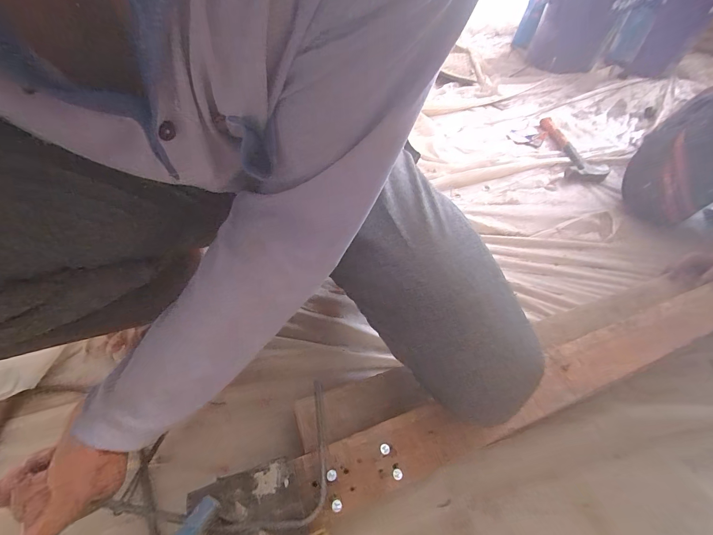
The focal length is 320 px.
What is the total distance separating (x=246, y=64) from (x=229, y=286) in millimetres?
170

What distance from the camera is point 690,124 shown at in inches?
24.05

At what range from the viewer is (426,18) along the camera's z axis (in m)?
0.138

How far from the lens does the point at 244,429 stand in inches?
15.77

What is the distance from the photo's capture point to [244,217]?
0.861 ft

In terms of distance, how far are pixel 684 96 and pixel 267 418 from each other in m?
1.484

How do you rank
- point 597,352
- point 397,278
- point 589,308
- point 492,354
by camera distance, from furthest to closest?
1. point 589,308
2. point 597,352
3. point 397,278
4. point 492,354

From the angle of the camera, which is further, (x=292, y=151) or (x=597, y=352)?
(x=597, y=352)

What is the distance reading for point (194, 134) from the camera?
184 millimetres

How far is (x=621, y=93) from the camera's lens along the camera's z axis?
1.050m

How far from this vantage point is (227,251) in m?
0.268

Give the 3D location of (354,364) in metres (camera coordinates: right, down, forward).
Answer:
(-0.003, 0.140, 0.461)

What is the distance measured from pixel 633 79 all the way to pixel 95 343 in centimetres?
167.8

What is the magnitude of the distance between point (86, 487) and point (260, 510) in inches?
5.39

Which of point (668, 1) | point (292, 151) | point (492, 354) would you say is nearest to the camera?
point (292, 151)

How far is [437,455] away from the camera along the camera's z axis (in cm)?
33.6

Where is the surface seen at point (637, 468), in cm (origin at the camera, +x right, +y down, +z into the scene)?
(34.9, 24.9, 39.5)

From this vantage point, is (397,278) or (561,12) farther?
(561,12)

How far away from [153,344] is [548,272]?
632 millimetres

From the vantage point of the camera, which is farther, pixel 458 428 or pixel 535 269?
pixel 535 269

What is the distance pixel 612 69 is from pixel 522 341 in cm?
137.4

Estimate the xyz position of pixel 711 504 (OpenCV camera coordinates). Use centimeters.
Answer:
(42.8, 28.5, 38.4)

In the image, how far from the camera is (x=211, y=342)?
27.6 cm
